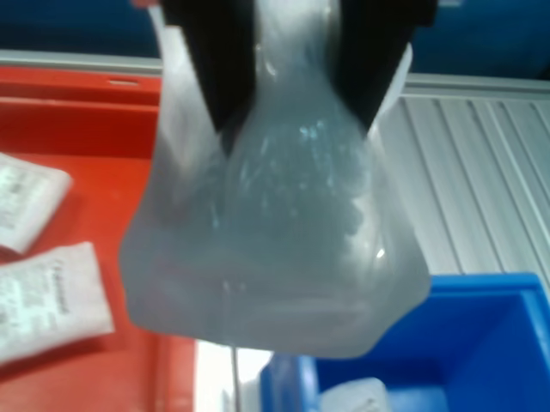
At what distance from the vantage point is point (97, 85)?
1.289 ft

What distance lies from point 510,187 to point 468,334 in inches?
8.73

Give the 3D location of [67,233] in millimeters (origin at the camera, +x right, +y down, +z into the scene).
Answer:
(-157, 25, 398)

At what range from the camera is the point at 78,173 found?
16.90 inches

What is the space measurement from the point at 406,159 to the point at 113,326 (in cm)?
30.6

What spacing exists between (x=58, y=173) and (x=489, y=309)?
0.311 m

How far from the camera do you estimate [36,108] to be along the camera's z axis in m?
0.397

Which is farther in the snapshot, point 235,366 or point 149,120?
point 149,120

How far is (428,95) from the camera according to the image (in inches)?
22.22

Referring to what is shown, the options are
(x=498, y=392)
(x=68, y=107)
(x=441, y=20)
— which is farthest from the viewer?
(x=441, y=20)

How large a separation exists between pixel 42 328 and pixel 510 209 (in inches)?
16.06

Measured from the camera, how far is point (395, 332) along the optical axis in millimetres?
333

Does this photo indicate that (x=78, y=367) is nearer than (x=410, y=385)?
Yes

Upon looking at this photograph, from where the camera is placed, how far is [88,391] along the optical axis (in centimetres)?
34.0

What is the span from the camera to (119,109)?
403 mm

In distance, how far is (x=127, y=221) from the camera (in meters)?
0.414

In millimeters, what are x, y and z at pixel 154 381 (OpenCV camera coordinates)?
(-80, 120, 350)

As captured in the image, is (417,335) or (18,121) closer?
(417,335)

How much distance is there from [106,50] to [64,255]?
273mm

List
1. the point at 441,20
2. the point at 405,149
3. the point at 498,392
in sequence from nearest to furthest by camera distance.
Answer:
the point at 498,392 < the point at 405,149 < the point at 441,20

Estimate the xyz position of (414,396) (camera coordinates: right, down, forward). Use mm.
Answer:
(99, 140, 376)

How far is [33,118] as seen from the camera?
1.324 feet

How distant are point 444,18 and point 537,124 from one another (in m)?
0.154
